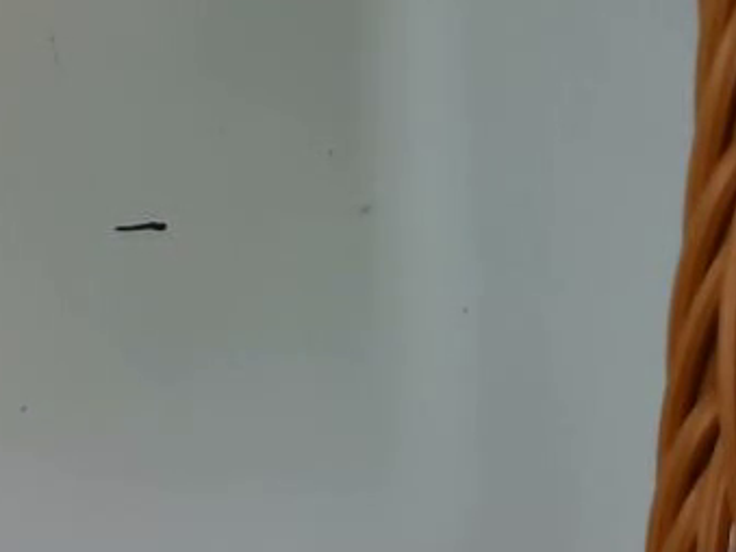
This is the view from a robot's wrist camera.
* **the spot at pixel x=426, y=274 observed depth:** 396 mm
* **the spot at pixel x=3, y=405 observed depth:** 341 mm
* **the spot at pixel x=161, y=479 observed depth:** 365 mm
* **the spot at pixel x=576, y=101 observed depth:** 412 mm
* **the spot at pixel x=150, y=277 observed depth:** 355 mm
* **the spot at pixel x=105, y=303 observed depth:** 350 mm
